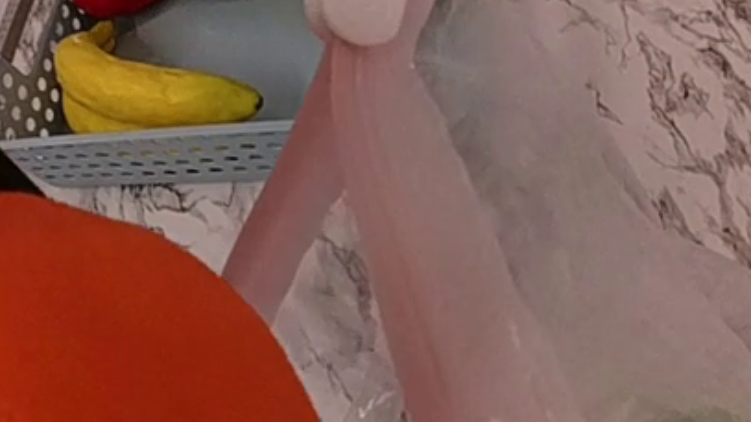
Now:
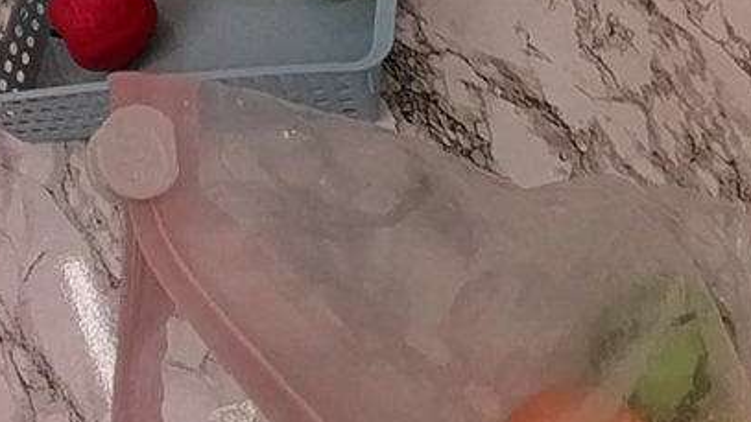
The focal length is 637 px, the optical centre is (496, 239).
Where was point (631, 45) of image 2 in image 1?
[706, 109]
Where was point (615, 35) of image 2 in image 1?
[689, 98]
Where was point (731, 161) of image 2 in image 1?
out of view
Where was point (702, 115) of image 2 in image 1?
out of view
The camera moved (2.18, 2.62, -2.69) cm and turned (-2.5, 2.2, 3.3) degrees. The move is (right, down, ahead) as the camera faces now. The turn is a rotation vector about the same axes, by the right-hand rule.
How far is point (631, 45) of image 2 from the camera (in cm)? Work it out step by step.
Same point in image 1: (706, 109)
Lens distortion: too large to triangulate
Estimated depth: about 42.3 cm
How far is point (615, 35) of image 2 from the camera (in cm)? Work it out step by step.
Same point in image 1: (689, 98)
Lens distortion: too large to triangulate
Estimated depth: about 42.3 cm
